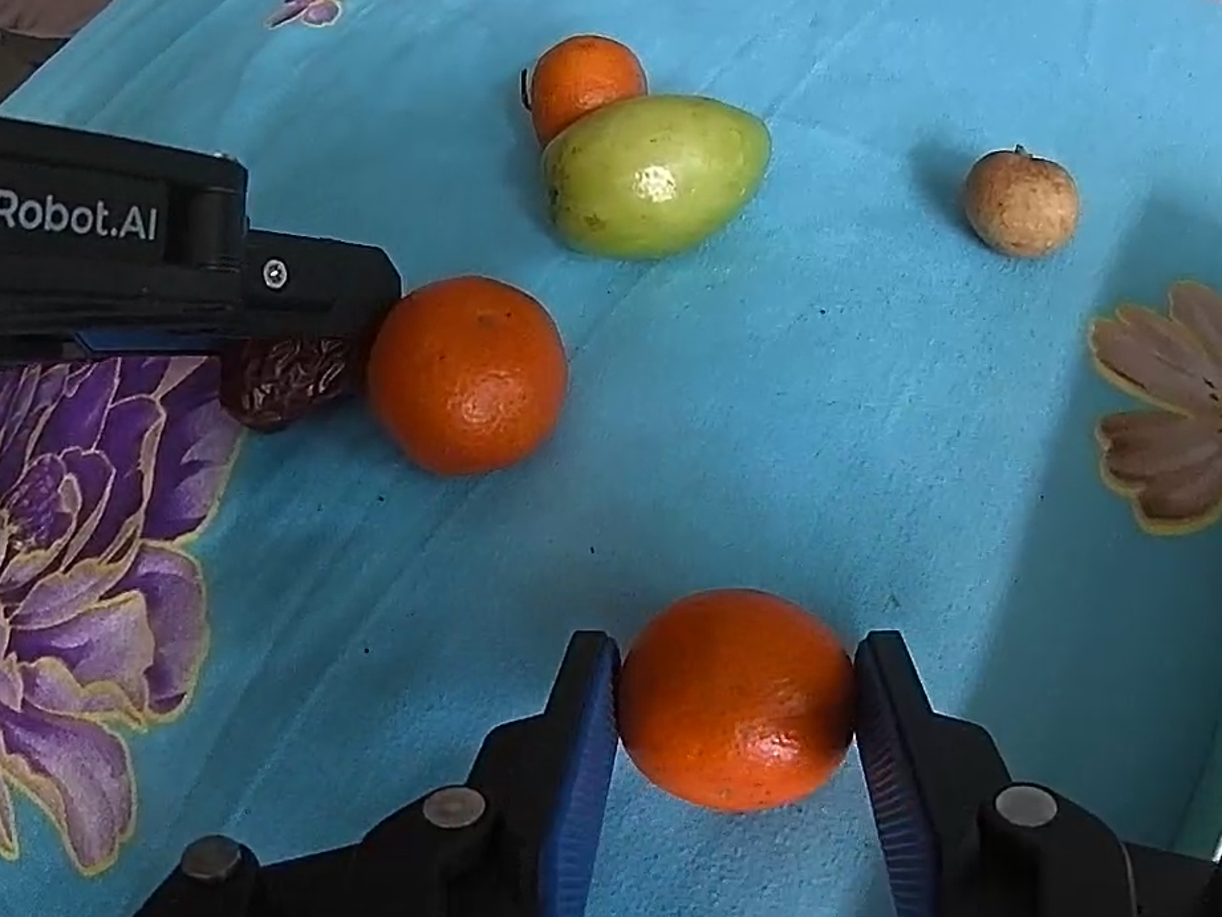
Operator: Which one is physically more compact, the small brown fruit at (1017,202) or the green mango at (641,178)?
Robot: The small brown fruit
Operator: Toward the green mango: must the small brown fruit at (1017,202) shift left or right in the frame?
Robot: Left
